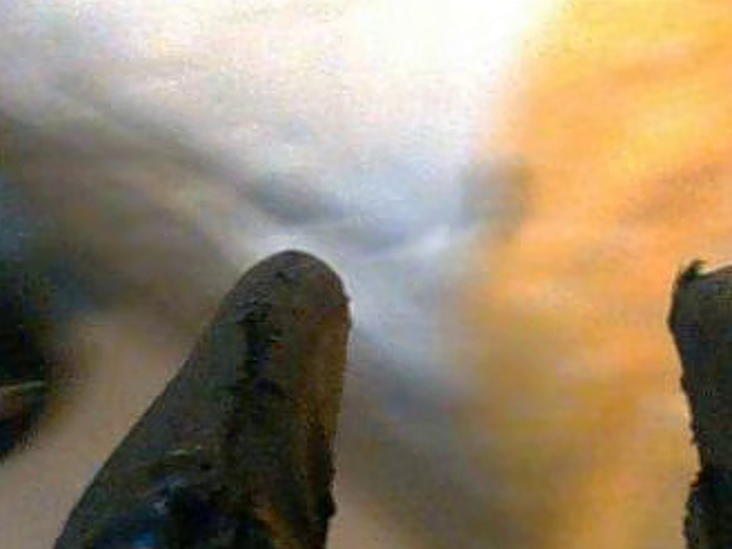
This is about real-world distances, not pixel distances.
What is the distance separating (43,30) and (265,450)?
528 mm

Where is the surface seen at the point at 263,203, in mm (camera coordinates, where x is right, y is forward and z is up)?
(-45, 402, 32)

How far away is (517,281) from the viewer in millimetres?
300

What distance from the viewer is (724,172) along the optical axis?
0.251m

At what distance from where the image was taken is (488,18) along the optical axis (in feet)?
1.110

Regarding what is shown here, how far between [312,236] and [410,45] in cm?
9.1

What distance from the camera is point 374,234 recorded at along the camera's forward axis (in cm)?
35.0

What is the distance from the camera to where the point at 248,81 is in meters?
0.407

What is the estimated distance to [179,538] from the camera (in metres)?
0.064

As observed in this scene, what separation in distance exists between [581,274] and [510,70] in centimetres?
8.7

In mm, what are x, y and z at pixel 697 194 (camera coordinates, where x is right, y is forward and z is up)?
(98, 255, 24)

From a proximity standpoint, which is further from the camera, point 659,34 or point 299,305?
point 659,34

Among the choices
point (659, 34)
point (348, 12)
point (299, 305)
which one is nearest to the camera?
point (299, 305)

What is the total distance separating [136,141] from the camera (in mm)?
483

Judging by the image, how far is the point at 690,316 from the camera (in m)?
0.093

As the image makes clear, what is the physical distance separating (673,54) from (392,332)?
0.153 m

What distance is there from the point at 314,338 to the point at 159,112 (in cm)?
38.5

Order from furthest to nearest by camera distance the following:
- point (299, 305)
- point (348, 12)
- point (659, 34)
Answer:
point (348, 12)
point (659, 34)
point (299, 305)

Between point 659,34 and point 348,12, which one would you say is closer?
point 659,34

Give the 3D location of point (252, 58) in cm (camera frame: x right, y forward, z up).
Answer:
(-5.2, 40.9, 9.9)

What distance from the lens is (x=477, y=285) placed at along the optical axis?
1.026 ft
